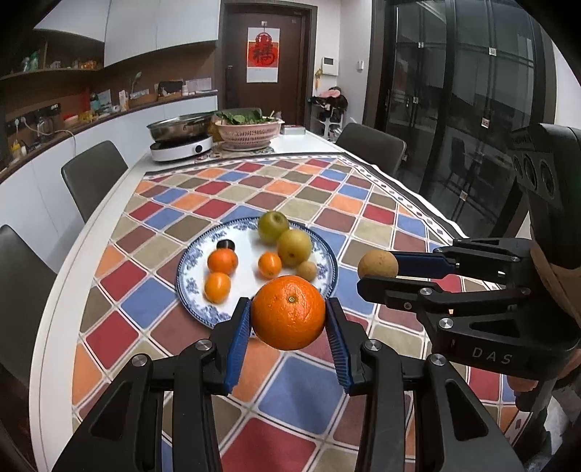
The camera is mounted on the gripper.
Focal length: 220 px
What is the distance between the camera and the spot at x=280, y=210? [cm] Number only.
42.5
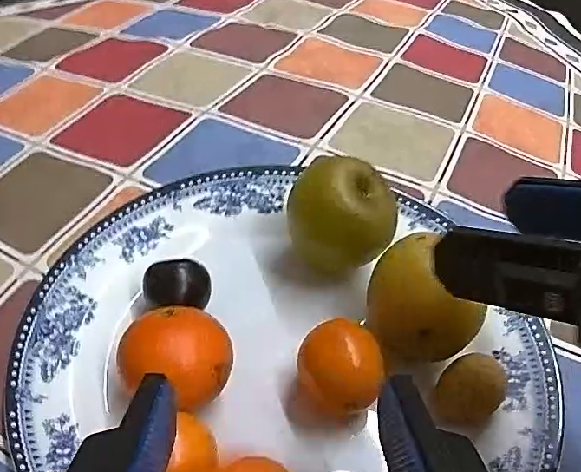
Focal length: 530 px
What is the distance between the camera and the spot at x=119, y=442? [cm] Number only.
8.9
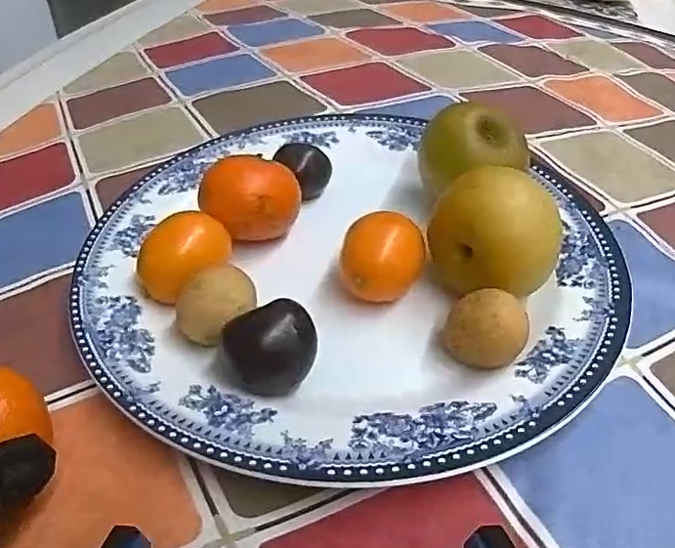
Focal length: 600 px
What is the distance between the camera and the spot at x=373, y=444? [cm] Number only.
16.2
